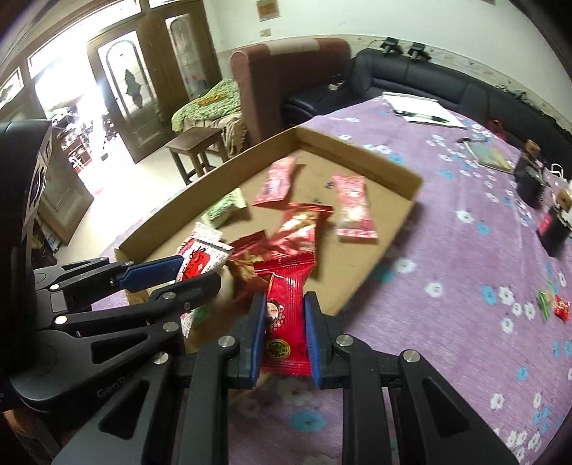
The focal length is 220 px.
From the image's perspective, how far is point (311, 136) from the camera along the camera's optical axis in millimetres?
295

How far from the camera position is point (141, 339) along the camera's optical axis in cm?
6.8

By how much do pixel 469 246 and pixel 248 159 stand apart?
30.1 cm

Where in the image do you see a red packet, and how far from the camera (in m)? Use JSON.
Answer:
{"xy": [286, 308], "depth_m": 0.109}

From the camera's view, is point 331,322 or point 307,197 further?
point 307,197

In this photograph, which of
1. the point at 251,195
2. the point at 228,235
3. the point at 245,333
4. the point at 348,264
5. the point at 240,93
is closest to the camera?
the point at 245,333

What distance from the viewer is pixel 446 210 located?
0.719ft

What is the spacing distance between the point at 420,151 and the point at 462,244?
0.641 ft

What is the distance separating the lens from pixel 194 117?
5.588ft

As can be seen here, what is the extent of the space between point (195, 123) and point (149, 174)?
2.620 ft

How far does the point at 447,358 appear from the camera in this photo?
0.127 m

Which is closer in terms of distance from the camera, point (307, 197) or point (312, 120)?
point (307, 197)

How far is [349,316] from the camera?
0.168 metres

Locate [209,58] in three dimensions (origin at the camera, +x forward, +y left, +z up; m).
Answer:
(2.192, 1.074, 2.597)

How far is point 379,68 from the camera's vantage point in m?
1.030

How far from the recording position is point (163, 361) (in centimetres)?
6.1

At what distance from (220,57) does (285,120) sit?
89.43 inches

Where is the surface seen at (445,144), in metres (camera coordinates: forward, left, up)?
(0.316, -0.319, 0.189)
